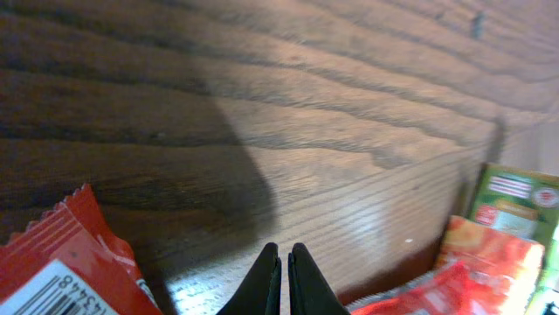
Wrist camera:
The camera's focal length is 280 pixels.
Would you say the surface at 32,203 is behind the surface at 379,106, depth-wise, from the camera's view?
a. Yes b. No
b
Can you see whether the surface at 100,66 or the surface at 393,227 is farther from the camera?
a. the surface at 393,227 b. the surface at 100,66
a
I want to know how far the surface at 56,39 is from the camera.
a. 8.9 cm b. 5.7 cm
b
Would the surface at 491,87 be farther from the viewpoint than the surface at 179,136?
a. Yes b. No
a
